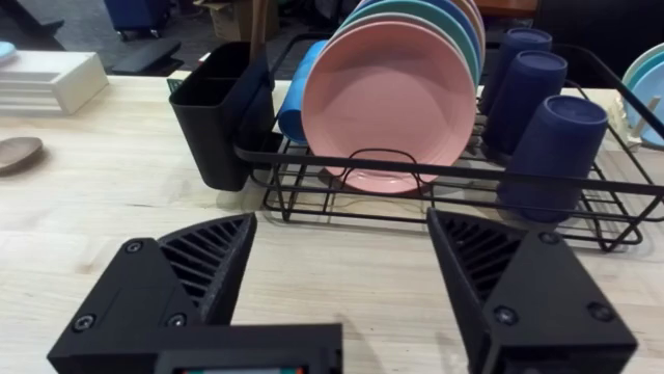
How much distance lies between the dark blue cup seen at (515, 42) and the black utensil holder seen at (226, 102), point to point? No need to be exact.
35 cm.
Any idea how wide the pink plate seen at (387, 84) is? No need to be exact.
17 cm.
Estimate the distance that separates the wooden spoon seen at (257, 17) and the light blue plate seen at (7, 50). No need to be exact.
45 cm.
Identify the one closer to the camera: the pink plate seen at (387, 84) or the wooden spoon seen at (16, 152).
The pink plate.
